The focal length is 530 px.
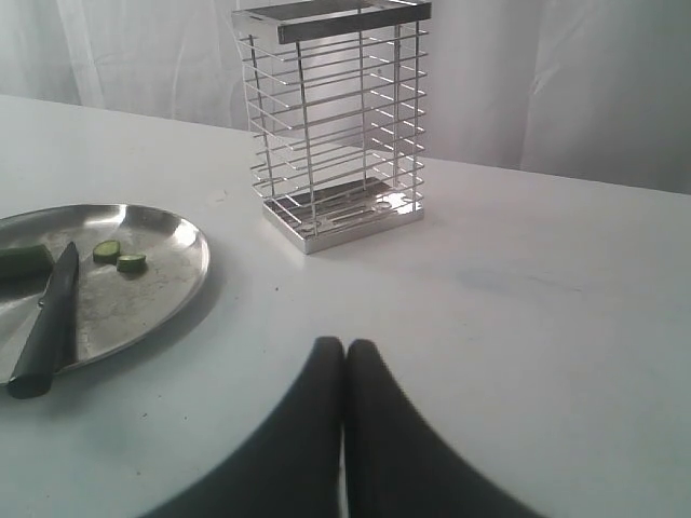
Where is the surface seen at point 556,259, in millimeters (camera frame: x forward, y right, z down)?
(456, 180, 20)

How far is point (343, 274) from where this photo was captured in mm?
450

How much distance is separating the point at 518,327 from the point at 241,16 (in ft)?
1.146

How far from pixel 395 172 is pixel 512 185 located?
5.07 inches

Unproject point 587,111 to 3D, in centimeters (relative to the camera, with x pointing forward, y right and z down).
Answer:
(65.0, 29.4, -15.1)

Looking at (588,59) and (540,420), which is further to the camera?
(588,59)

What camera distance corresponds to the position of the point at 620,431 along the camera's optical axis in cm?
30.0

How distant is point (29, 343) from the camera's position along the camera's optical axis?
0.316 meters

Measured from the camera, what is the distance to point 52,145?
75.4cm

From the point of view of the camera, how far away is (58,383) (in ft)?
1.129

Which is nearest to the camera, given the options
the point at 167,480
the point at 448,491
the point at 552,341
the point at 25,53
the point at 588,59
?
the point at 448,491

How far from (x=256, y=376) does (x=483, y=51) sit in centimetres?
51.6

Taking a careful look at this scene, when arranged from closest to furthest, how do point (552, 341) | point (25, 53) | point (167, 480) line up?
1. point (167, 480)
2. point (552, 341)
3. point (25, 53)

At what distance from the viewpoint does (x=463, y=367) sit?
1.138ft

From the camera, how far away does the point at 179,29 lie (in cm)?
89.8

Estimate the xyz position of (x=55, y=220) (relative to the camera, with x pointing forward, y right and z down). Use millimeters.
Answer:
(507, -273, -15)

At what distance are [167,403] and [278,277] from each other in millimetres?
152

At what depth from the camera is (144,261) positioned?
0.465 m

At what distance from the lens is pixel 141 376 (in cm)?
35.0

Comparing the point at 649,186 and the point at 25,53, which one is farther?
the point at 25,53

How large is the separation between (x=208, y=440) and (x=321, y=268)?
0.192 metres

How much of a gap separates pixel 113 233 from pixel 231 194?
0.449ft

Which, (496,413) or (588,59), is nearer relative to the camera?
(496,413)
